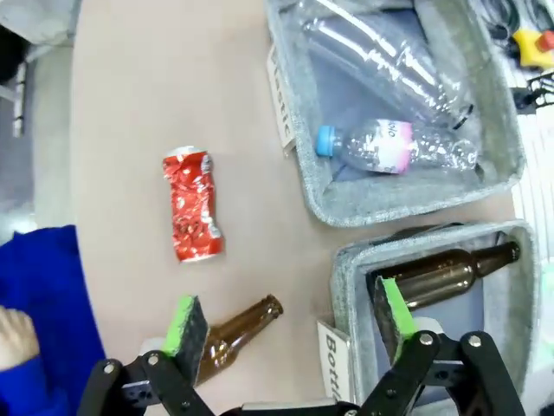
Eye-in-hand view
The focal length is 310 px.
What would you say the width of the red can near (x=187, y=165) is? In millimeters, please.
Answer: I'd estimate 48 mm.
